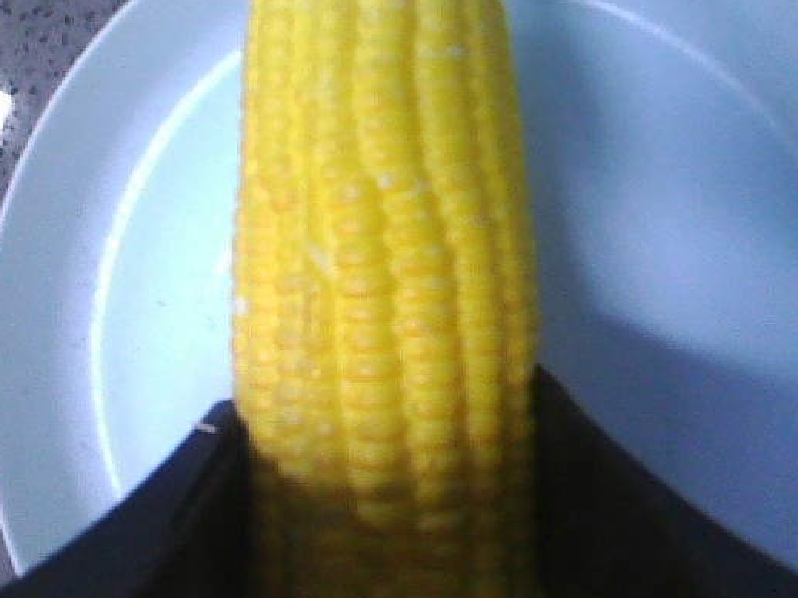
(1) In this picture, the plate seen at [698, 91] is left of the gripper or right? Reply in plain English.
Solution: Relative to my fingers, the plate seen at [698, 91] is on my right.
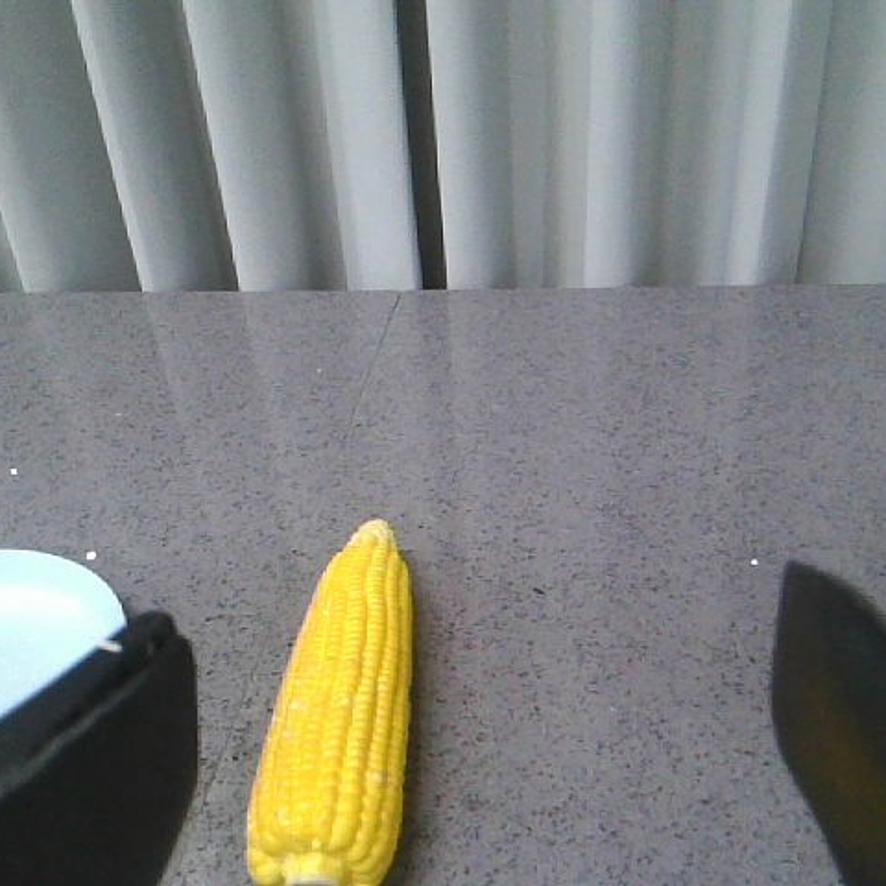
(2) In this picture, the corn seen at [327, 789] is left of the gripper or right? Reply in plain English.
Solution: Relative to my fingers, the corn seen at [327, 789] is on my left.
